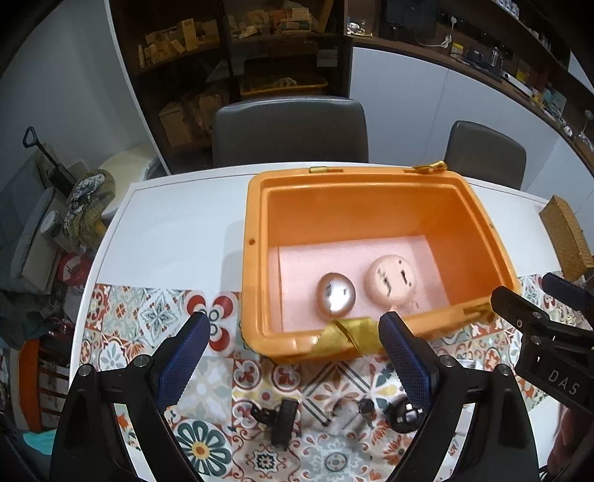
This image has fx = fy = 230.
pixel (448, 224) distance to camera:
11.1 inches
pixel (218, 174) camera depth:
18.7 inches
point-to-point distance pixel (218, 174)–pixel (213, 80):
36.8 inches
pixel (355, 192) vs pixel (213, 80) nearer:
pixel (355, 192)
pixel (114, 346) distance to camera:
11.0 inches
